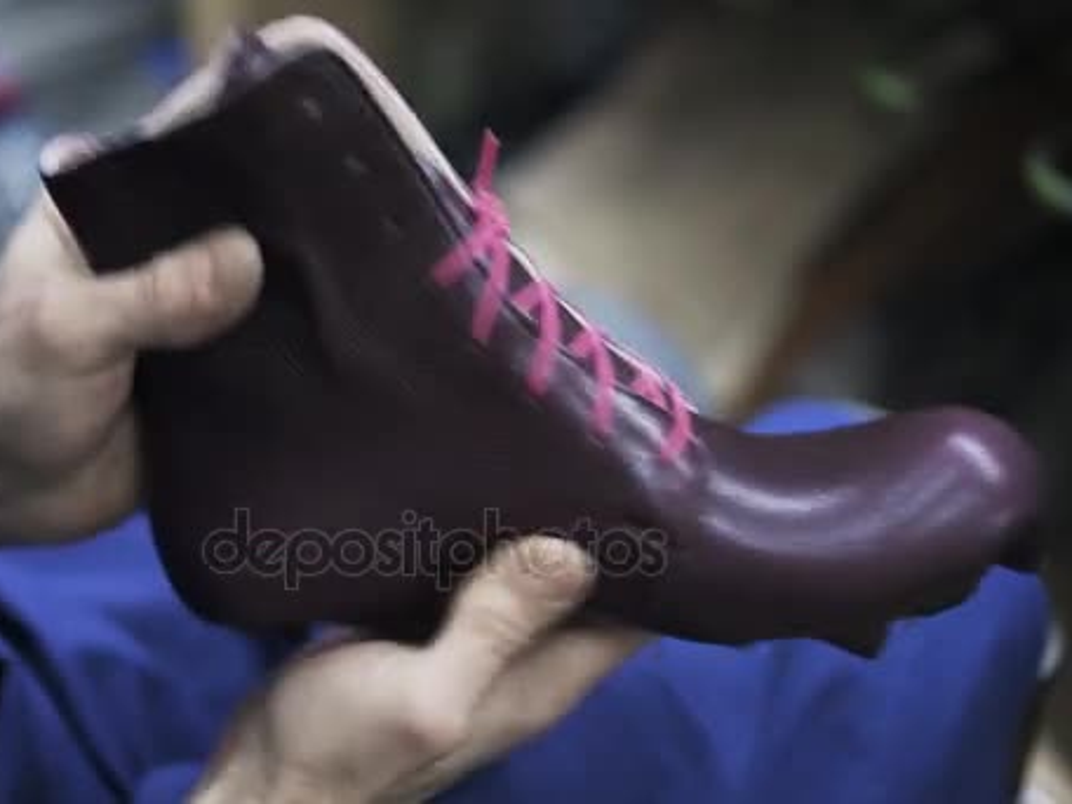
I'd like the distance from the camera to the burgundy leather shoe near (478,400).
The camera is 65 cm from the burgundy leather shoe near (478,400).
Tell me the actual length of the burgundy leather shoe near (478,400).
Roughly 31 cm at its longest.
